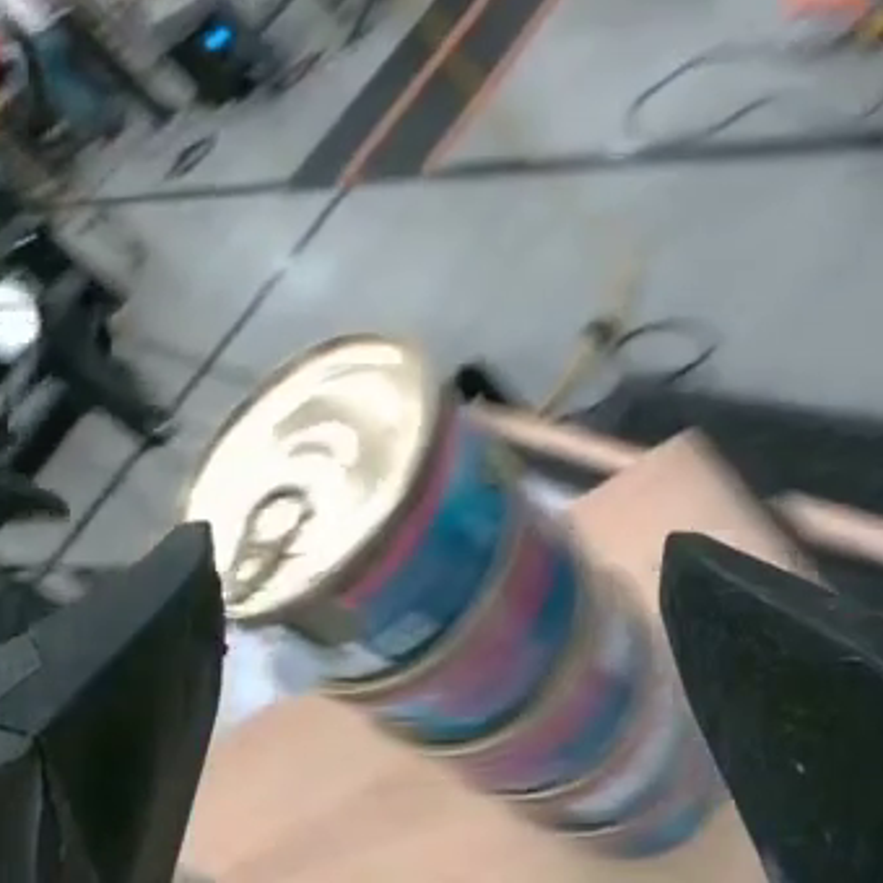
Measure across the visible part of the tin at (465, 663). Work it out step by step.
True size ≈ 6.3 cm
Opposite edges: (393, 725), (577, 568)
Apparent size = √((577 − 393)² + (725 − 568)²) = 242 px
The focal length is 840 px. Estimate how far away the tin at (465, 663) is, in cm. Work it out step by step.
Depth = focal length × true size / apparent size = 840 × 6.3 / 242 = 21.9 cm
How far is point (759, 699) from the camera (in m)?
0.09
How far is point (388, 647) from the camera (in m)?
0.19
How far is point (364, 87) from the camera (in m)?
3.92
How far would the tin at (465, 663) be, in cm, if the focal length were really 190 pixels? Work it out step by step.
Depth = focal length × true size / apparent size = 190 × 6.3 / 242 = 4.9 cm
